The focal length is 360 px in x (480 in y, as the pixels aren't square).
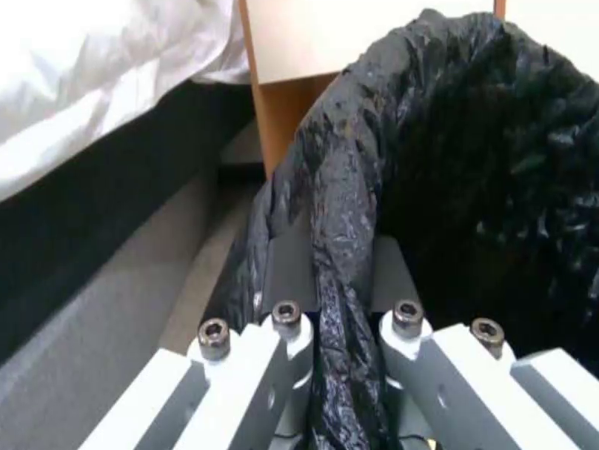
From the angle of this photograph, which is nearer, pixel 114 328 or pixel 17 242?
pixel 17 242

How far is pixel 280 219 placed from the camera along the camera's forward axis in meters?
0.14

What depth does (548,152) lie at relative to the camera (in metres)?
0.19

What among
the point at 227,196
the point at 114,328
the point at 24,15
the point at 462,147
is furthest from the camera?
the point at 227,196

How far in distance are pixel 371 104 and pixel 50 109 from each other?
31.8 centimetres

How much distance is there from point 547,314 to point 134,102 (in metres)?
0.42

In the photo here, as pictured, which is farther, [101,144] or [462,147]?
[101,144]

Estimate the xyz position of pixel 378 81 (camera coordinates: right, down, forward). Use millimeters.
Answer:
(29, -40, 135)

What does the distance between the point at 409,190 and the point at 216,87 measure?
0.56 metres

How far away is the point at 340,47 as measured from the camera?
0.57m

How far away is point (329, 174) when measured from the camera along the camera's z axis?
117 millimetres

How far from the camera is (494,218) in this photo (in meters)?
0.21

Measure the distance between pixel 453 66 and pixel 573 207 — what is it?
10.2 cm

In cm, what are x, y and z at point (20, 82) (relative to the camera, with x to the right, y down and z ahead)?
(-22.8, -8.7, 29.1)

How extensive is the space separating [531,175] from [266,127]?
518mm

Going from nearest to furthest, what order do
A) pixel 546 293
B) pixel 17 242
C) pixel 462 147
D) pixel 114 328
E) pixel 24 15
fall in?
pixel 462 147 → pixel 546 293 → pixel 24 15 → pixel 17 242 → pixel 114 328

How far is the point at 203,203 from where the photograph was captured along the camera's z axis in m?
0.89

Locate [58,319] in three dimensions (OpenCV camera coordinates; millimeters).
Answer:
(-269, 79, 398)

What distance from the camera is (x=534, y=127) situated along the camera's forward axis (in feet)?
0.61

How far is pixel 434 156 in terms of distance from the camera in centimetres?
17.9

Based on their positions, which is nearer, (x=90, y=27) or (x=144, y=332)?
(x=90, y=27)

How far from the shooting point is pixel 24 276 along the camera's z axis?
35.2cm

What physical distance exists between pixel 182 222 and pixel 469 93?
662mm
